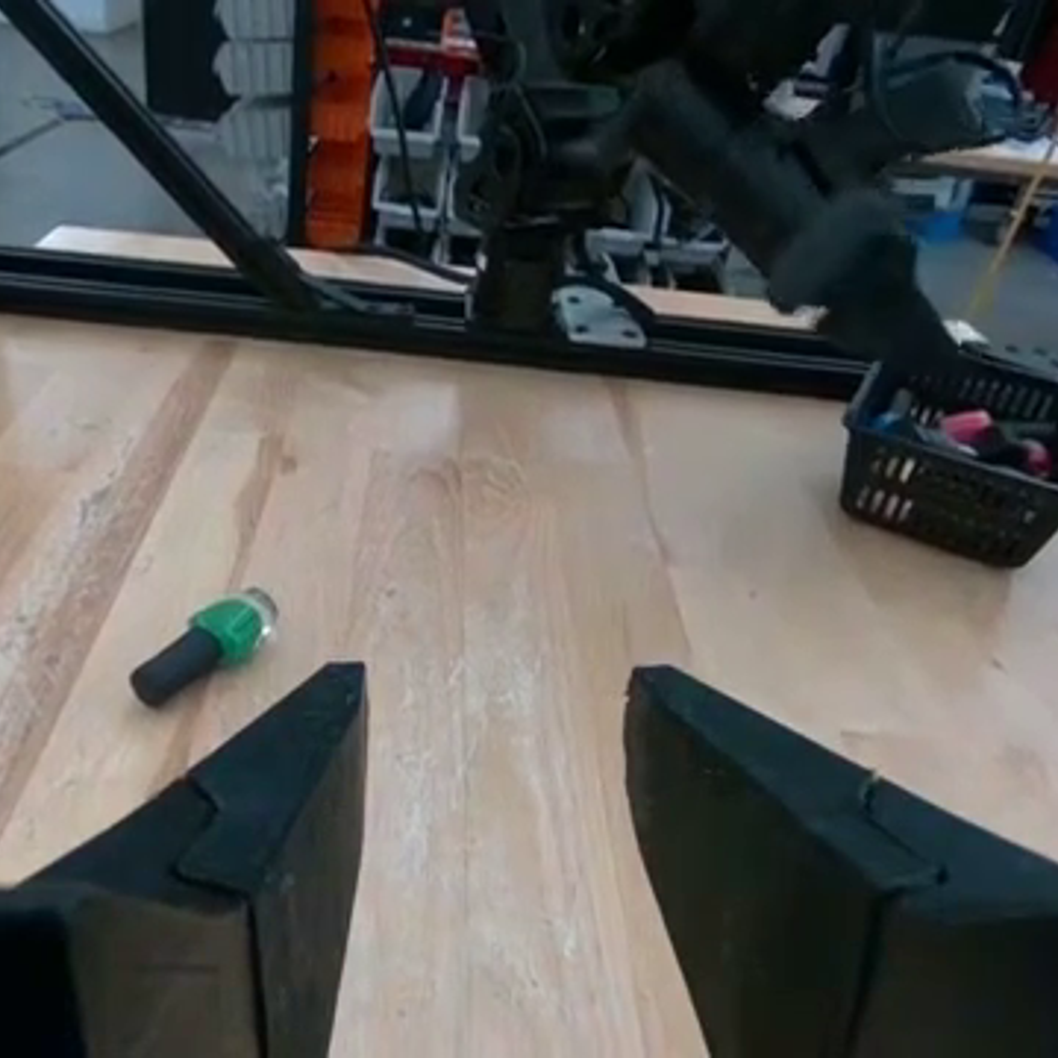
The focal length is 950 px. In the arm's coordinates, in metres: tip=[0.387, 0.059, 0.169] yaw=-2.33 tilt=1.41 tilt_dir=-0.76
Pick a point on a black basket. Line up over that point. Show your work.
Black basket: at (938, 498)
Going straight down, the gripper lands: below the image
Gap right in the image: about 0.251 m
Gap up in the image: about 0.317 m
Image right, in the arm's axes = (cos(yaw), sin(yaw)) = (cos(-2.33), sin(-2.33)) = (-0.688, -0.725)
Image up, in the arm's axes = (-sin(yaw), cos(yaw)) = (0.725, -0.688)
Move = gap right * image right + gap up * image up = 0.251 * (-0.688, -0.725) + 0.317 * (0.725, -0.688) = (0.057, -0.400) m
Goal = tip + move = (0.387, 0.059) + (0.057, -0.400) = (0.444, -0.341) m
Distance to move = sqrt(0.057^2 + (-0.400)^2) = 0.404 m
Already lined up (within 0.02 m)? 0.404 >= 0.02, so no
